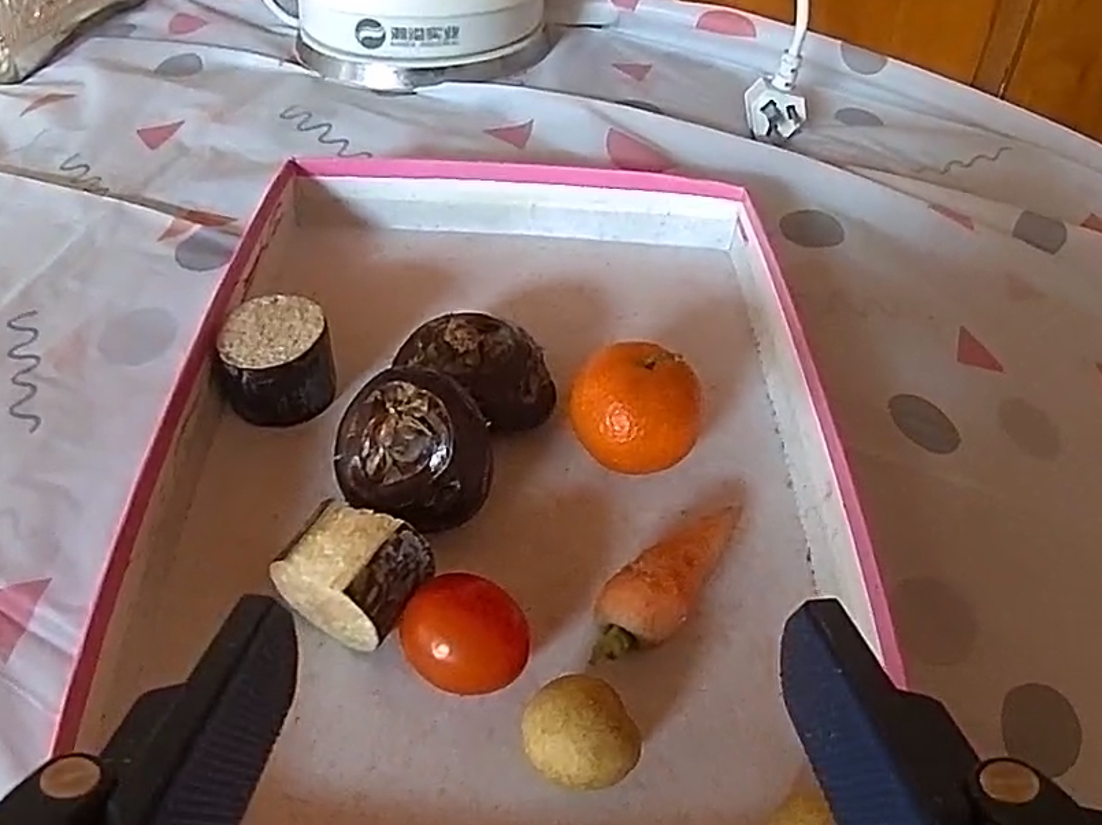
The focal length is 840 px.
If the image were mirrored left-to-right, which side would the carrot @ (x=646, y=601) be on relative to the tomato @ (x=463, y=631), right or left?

Left

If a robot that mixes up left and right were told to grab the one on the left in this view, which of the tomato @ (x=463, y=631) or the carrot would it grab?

The carrot

